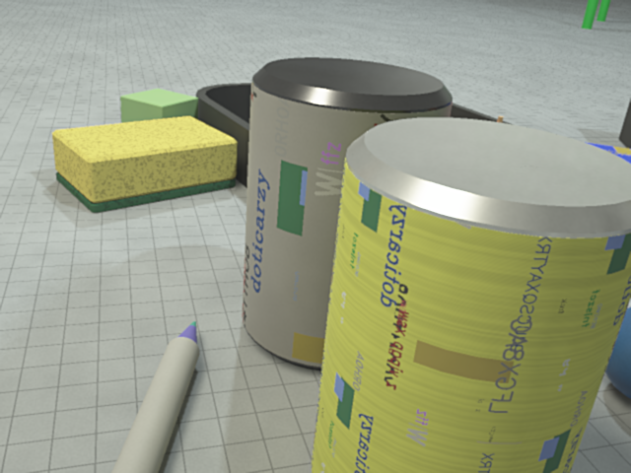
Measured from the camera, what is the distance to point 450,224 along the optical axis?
0.407ft

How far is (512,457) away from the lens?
0.476 feet

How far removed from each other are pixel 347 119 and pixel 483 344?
9.5 cm

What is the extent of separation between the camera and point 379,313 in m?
0.142

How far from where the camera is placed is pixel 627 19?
2.275m

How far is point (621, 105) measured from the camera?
2.592 ft

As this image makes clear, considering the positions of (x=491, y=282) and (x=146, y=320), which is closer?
(x=491, y=282)

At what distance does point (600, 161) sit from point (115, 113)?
0.483m

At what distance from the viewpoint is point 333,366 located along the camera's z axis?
0.164 metres

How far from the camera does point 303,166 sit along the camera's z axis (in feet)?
0.691

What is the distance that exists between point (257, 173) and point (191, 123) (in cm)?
21.8

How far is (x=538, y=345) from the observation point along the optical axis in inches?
5.18

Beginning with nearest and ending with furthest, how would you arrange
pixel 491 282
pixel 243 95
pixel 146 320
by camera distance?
pixel 491 282, pixel 146 320, pixel 243 95

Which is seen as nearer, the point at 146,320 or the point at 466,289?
the point at 466,289

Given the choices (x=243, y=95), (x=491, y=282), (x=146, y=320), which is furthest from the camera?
(x=243, y=95)

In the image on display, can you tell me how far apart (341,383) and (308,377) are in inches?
3.33

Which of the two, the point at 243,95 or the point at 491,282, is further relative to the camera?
the point at 243,95

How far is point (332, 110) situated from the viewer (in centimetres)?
20.0

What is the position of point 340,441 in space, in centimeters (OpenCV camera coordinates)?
(0.7, 5.4, 16.5)

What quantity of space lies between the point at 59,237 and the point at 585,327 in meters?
0.277

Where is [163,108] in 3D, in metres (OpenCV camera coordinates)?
(-0.107, -0.090, 0.442)

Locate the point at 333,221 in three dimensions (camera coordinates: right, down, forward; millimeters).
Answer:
(6, -5, 215)
